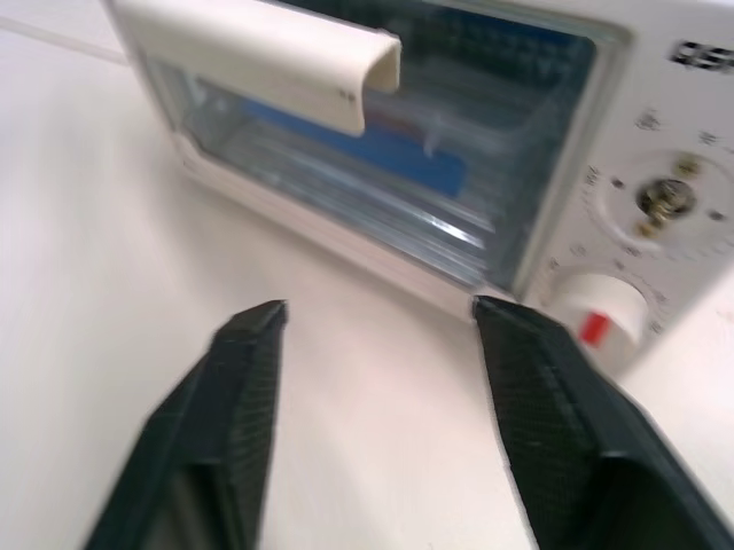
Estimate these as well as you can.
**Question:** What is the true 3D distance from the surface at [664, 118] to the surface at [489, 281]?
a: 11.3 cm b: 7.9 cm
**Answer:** a

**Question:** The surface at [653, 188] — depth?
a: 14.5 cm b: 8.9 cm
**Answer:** a

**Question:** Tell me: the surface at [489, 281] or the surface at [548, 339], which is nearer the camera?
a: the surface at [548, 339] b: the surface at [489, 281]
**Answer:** a

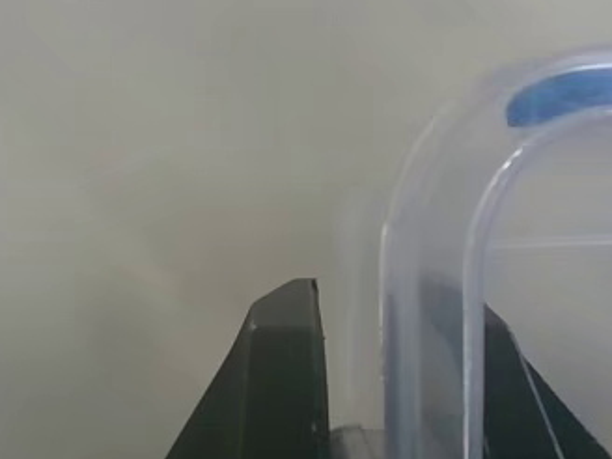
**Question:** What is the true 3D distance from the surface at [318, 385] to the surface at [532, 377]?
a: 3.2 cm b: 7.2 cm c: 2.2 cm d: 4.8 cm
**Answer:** c

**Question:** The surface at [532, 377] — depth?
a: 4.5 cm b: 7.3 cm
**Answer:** b

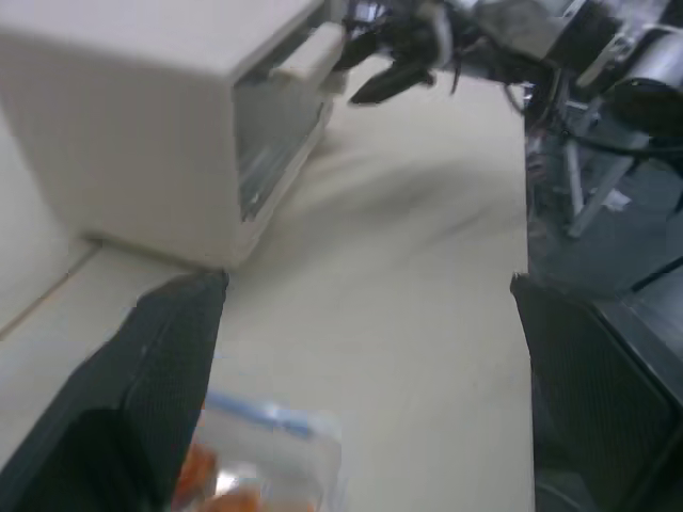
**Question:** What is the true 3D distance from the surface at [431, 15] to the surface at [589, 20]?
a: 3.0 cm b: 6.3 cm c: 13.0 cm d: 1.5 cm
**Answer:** c

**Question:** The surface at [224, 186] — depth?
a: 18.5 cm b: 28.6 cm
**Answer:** b

